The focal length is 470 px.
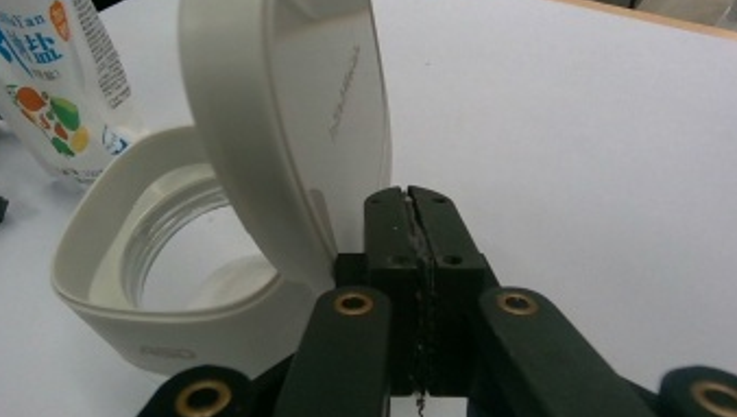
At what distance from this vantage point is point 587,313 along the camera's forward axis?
21.3 centimetres

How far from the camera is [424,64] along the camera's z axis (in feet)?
1.16

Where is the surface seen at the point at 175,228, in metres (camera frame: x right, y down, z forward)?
(-0.073, 0.007, 0.179)

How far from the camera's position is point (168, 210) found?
174 mm

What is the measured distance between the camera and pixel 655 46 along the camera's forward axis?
335 millimetres

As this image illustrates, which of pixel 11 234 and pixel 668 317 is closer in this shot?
pixel 668 317

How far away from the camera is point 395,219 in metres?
0.10

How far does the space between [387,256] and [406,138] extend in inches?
8.86

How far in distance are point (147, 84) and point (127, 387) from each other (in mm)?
258

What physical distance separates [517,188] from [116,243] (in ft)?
0.66

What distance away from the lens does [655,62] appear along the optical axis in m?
0.32

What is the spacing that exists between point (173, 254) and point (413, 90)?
0.19 meters

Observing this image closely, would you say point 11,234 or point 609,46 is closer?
point 11,234

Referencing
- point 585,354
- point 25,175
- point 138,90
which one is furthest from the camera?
point 138,90

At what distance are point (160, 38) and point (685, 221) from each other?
431 mm

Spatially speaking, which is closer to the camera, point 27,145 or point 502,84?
point 27,145

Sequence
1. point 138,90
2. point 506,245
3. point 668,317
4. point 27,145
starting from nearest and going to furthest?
point 668,317 < point 506,245 < point 27,145 < point 138,90

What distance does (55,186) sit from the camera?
12.30 inches

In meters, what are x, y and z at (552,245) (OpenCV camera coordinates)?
(0.092, 0.018, 0.238)

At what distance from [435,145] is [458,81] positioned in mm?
69

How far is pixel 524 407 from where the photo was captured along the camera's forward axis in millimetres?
57

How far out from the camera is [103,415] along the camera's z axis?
209 mm

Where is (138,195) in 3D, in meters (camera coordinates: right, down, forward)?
(-0.082, -0.005, 0.167)
